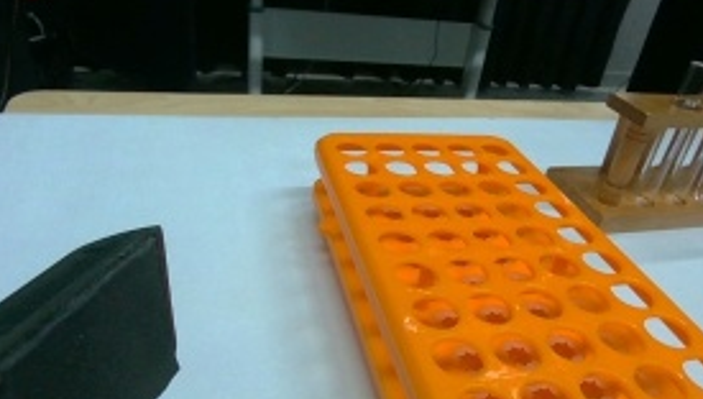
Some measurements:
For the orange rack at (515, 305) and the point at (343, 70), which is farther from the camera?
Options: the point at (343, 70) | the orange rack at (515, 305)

the point at (343, 70)

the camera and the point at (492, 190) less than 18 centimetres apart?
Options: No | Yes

No

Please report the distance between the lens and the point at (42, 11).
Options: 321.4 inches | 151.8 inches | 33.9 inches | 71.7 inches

71.7 inches

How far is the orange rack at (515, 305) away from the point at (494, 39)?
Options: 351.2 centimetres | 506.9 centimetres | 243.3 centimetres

243.3 centimetres

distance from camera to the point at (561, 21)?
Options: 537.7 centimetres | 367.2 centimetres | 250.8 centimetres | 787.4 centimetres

250.8 centimetres

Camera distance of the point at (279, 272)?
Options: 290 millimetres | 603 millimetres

290 millimetres

